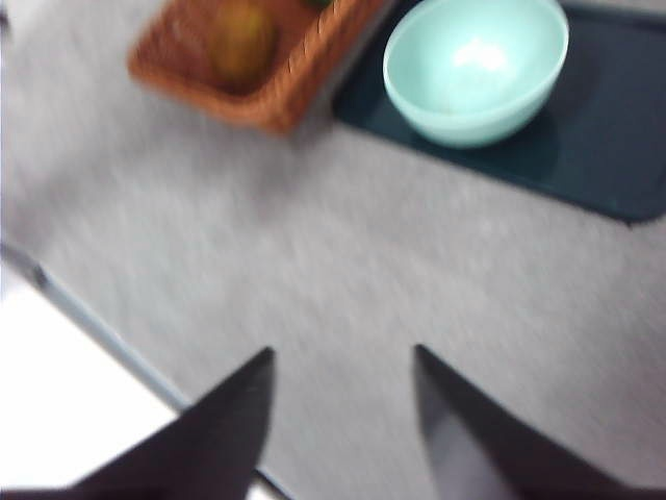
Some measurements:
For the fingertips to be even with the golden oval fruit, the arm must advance thirty-five centimetres.
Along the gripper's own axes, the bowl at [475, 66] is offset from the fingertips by ten centimetres to the right, seven centimetres up and twenty-nine centimetres forward.
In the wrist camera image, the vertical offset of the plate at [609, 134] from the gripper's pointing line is three centimetres up.
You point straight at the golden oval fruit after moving nine centimetres to the left and nine centimetres up.
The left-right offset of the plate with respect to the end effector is eighteen centimetres to the right.
